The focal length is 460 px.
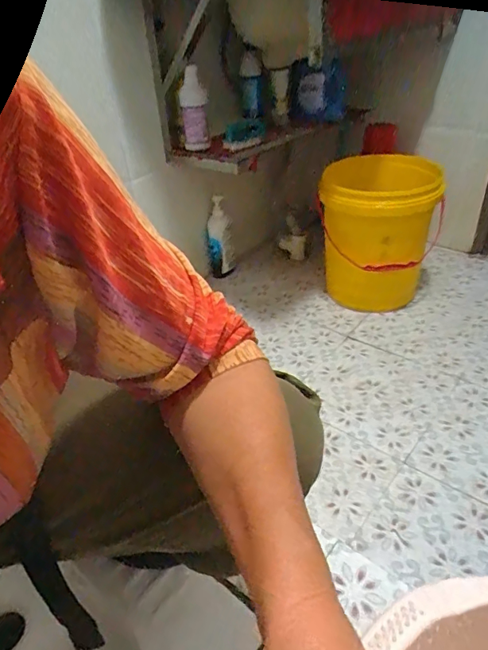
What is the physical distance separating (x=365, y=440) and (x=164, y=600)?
0.53 meters

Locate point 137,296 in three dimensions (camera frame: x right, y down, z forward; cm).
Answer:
(-6.2, -1.6, 26.6)

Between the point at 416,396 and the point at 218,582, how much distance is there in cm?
65.0

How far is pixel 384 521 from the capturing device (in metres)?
0.81

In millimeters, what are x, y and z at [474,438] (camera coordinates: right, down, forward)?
(472, 232, 941)

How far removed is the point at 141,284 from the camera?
26.6 centimetres

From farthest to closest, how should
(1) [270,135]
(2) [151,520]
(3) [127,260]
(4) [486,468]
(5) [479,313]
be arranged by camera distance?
(1) [270,135] → (5) [479,313] → (4) [486,468] → (2) [151,520] → (3) [127,260]

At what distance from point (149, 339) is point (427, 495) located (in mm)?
756

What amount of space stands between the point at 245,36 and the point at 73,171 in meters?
1.29

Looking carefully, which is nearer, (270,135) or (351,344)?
(351,344)

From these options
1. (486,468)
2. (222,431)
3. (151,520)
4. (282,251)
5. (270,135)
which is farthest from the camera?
(282,251)

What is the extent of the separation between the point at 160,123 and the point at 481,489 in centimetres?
117.8

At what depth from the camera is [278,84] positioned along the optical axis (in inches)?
54.25

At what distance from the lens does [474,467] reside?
887mm

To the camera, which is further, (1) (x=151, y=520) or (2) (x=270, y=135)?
(2) (x=270, y=135)

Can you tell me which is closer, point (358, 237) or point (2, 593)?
point (2, 593)

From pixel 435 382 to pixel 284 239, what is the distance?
84.0 centimetres

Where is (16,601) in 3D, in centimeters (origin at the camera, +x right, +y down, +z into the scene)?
(-37.7, 45.7, 75.8)

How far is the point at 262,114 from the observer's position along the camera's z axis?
1508 mm

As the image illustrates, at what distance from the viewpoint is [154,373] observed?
298 millimetres

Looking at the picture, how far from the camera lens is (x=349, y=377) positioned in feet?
3.72

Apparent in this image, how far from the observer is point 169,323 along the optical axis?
28.8 cm

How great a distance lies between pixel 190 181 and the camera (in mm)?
1359
